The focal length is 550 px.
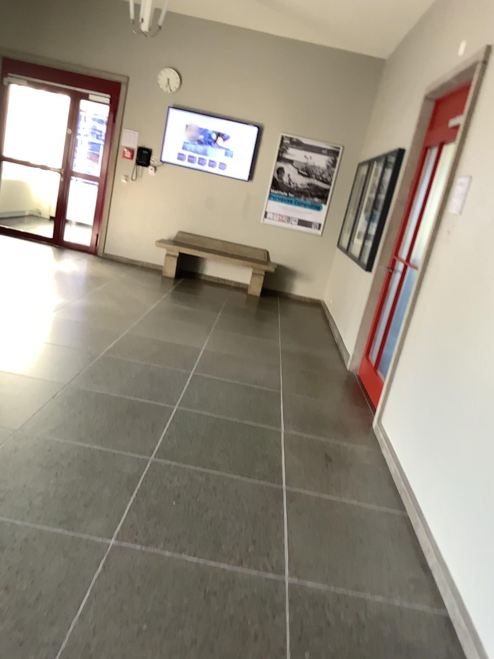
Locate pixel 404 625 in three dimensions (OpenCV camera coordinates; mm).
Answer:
(573, 1095, 2008)

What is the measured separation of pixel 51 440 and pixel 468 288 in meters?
2.21

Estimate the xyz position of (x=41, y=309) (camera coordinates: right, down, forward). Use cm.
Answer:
(-182, -16, 482)

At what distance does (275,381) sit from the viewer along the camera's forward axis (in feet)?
14.3

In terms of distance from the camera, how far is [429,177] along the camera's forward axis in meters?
4.01

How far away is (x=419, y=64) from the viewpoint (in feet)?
15.7

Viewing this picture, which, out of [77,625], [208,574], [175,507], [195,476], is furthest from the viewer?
[195,476]

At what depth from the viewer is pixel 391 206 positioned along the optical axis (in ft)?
16.1

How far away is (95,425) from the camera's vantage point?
2.98 meters

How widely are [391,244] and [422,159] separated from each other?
2.42 ft

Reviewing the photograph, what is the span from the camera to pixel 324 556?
2305mm

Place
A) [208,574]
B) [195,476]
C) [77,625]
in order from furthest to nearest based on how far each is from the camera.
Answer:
[195,476]
[208,574]
[77,625]

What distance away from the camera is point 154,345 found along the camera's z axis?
4551 mm

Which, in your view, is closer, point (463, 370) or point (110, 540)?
point (110, 540)

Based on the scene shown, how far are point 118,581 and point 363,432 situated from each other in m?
2.17

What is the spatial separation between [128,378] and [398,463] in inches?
72.4

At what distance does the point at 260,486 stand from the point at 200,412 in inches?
33.7

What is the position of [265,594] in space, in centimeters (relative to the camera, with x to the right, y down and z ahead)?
(6, 98, 201)

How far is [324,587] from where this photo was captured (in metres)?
2.12

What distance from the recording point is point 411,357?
3.34 m

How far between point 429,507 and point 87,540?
1.55 m

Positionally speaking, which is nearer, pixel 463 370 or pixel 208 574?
pixel 208 574
